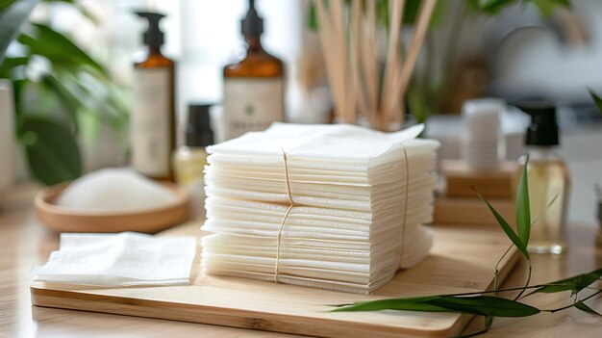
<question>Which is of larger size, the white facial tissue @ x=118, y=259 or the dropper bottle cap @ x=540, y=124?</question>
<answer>The white facial tissue.</answer>
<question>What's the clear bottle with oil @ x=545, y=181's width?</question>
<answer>~4.1 cm.</answer>
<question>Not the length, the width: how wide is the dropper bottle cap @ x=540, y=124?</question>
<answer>~2.3 cm.</answer>
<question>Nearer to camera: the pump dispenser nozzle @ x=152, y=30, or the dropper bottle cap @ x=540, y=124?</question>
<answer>The dropper bottle cap.</answer>
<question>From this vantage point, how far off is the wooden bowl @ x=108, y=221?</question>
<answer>~102.2 cm.</answer>
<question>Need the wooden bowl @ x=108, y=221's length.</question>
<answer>~12.7 cm.</answer>
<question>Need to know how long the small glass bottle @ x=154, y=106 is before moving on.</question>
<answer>~16.2 cm.</answer>
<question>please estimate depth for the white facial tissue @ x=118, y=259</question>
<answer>~86.6 cm.</answer>
